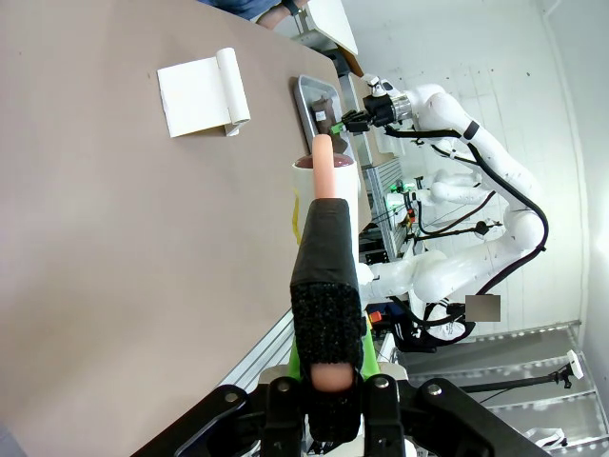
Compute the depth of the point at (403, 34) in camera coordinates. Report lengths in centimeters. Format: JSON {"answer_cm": 318.3}
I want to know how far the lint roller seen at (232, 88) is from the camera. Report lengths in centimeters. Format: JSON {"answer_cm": 43.2}
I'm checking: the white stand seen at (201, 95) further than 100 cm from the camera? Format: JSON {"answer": false}
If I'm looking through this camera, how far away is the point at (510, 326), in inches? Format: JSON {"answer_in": 145.1}
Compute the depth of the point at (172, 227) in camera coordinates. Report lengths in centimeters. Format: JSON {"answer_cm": 42.2}
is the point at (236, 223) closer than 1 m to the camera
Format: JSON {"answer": true}
